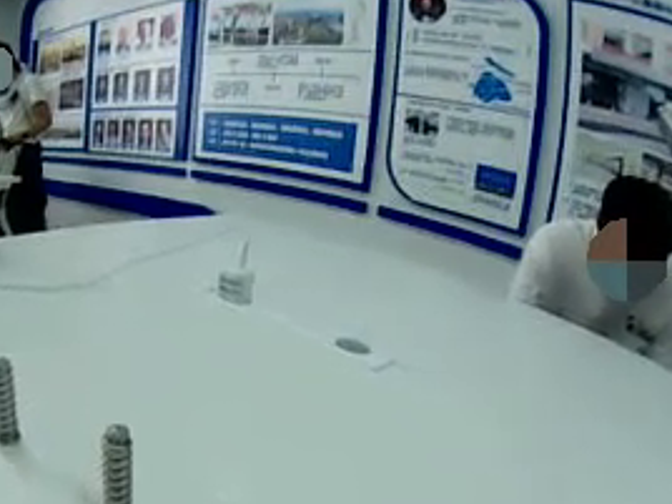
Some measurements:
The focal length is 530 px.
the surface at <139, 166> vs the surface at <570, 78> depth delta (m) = 1.46
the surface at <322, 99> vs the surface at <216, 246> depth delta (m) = 1.65
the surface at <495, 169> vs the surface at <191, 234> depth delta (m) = 1.16
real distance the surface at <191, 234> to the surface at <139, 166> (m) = 2.65
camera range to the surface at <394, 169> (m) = 2.45
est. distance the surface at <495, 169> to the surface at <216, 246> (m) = 1.58
